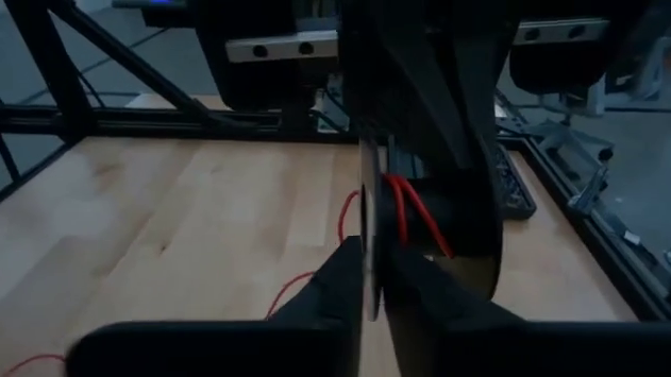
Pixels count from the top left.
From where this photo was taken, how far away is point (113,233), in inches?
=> About 15.6 inches
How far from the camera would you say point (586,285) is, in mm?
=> About 347 millimeters
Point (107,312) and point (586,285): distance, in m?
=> About 0.468 meters
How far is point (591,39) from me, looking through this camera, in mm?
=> About 154 millimeters
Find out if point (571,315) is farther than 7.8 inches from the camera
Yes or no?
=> Yes
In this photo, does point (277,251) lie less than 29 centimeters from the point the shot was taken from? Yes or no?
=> No
